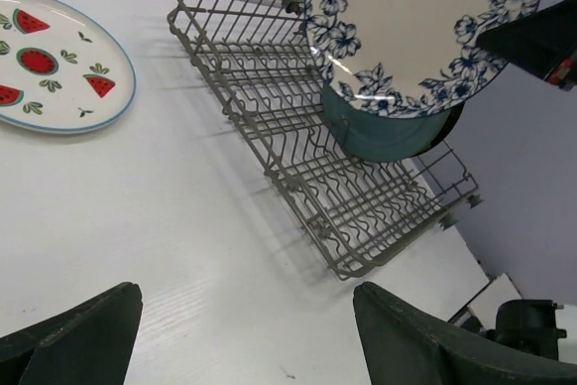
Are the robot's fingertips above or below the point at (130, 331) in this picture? above
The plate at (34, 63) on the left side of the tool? yes
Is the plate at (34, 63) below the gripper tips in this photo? no
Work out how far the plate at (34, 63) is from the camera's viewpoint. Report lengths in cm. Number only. 42.9
